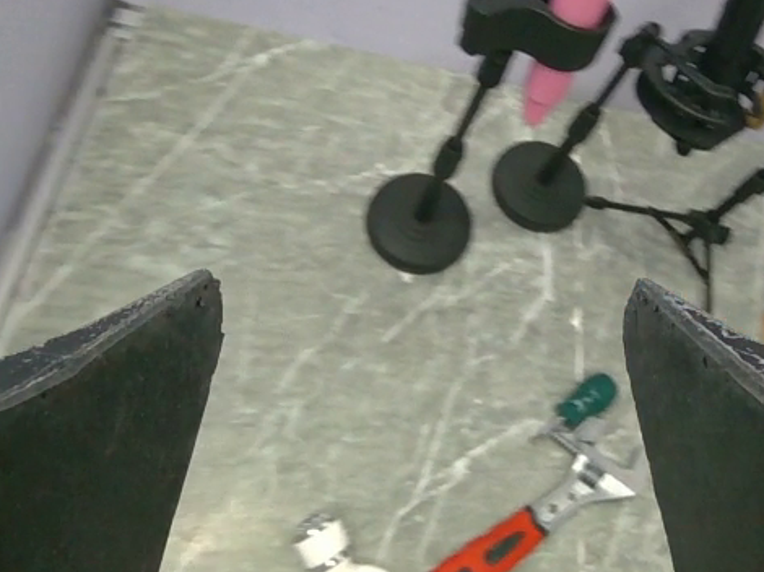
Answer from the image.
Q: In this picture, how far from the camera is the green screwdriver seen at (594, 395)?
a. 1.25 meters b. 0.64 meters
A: b. 0.64 meters
